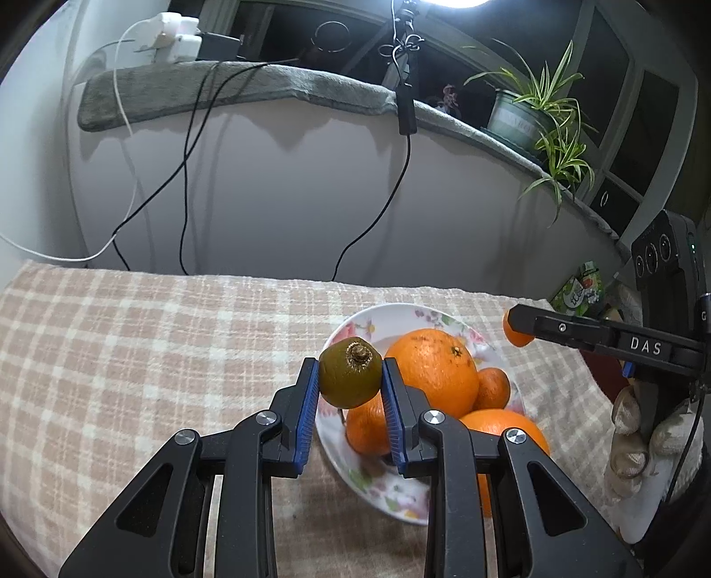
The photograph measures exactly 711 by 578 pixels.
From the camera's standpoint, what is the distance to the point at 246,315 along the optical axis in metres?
0.22

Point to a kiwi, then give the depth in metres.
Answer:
(350, 378), 0.110 metres

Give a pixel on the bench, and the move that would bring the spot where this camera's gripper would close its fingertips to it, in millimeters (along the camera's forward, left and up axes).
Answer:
[133,356], offset (24, 163, -11)

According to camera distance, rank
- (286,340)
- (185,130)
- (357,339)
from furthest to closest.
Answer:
(185,130) > (286,340) > (357,339)

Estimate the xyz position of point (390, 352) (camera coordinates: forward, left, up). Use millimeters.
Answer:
(180, -26, -38)

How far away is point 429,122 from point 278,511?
429mm

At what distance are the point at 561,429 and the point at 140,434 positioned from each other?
15.38 inches

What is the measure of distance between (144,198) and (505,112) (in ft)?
2.09

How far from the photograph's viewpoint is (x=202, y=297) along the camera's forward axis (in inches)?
8.48

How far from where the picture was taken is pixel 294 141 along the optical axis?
300 mm

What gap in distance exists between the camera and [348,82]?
0.25 m

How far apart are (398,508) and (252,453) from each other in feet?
0.35

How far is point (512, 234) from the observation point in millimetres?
486

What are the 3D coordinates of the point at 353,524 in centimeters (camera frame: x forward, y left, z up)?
(12.7, -0.2, -14.2)

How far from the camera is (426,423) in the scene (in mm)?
75

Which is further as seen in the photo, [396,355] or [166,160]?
[166,160]

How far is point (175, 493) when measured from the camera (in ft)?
0.14

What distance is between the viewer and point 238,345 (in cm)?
19.7

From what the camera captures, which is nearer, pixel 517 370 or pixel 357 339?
pixel 357 339
